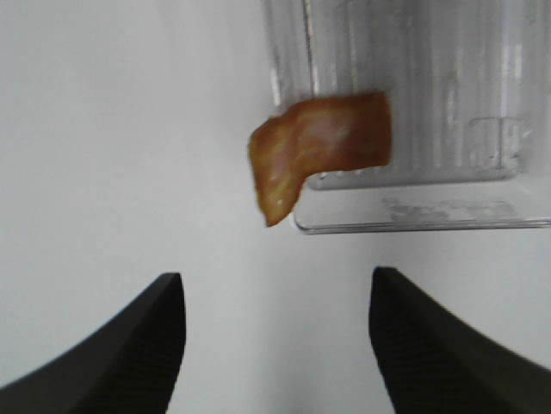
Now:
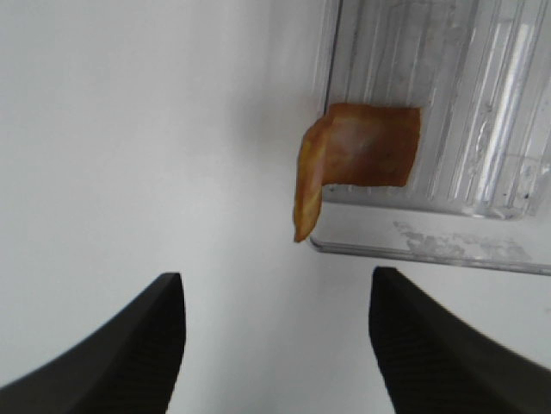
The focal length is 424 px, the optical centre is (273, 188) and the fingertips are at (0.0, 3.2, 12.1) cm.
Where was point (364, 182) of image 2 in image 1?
[349, 167]
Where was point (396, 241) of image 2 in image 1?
[381, 216]
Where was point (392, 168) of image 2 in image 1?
[371, 150]
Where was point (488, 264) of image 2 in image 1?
[471, 225]
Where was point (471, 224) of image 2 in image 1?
[462, 191]
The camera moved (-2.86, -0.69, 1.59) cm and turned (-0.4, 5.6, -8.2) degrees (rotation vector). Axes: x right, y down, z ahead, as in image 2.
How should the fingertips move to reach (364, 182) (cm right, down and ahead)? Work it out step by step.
Same point in image 1: (349, 167)
Lens distortion: small
Corrected for the turn = (349, 167) rotated by (0.4, -5.6, 8.2) degrees = (309, 172)
Shift in x = 309 - 364 = -55 px
Pixels from centre = 309 - 273 = 36 px
Depth = (focal length · move right - pixels from centre · move ahead) / shift = (424 · (-2.86) - 36 · 1.59) / (-55) = (-1212.64 - 57.24) / (-55) = -1269.88 / (-55) = 23.1 cm
Right of the camera = (x - centre x) · depth / focal length = (364 - 273) · 23.1 / 424 = 5.0 cm
Down from the camera = (y - centre y) · depth / focal length = (182 - 188) · 23.1 / 424 = -0.3 cm
From the fingertips = (right, down, depth) - fingertips = (5.0, -0.3, 23.1) - (0.0, 3.2, 12.1) = (5.0, -3.5, 11.0) cm
If I closed now, would that point be between the fingertips? no
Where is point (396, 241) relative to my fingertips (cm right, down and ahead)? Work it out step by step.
Same point in image 1: (381, 216)
Lens distortion: small
Corrected for the turn = (381, 216) rotated by (0.4, -5.6, 8.2) degrees = (333, 224)
Shift in x = 333 - 396 = -63 px
Pixels from centre = 333 - 273 = 60 px
Depth = (focal length · move right - pixels from centre · move ahead) / shift = (424 · (-2.86) - 60 · 1.59) / (-63) = (-1212.64 - 95.4) / (-63) = -1308.04 / (-63) = 20.8 cm
Right of the camera = (x - centre x) · depth / focal length = (396 - 273) · 20.8 / 424 = 6.0 cm
Down from the camera = (y - centre y) · depth / focal length = (241 - 188) · 20.8 / 424 = 2.6 cm
From the fingertips = (right, down, depth) - fingertips = (6.0, 2.6, 20.8) - (0.0, 3.2, 12.1) = (6.0, -0.6, 8.7) cm
If I closed now, would that point be between the fingertips? no
